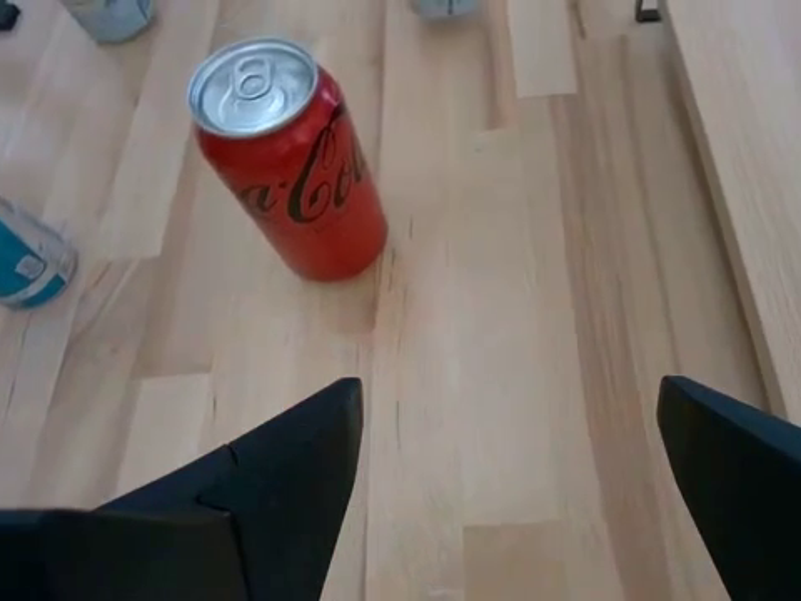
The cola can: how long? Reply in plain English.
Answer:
0.128m or so.
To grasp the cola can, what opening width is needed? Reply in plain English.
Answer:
Best guess: 0.060m.
